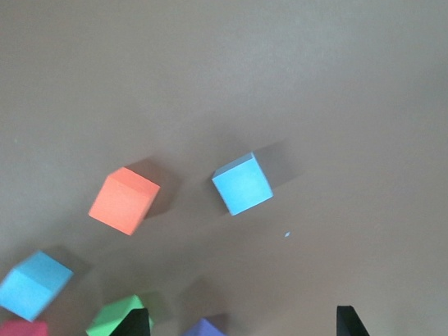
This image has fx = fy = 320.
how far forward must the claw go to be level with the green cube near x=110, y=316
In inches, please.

12.0 inches.

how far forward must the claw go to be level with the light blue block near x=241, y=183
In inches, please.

10.3 inches.

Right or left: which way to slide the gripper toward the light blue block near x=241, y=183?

Left.

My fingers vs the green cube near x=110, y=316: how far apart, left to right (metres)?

Left 0.223 metres.

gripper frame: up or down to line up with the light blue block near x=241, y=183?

Up.

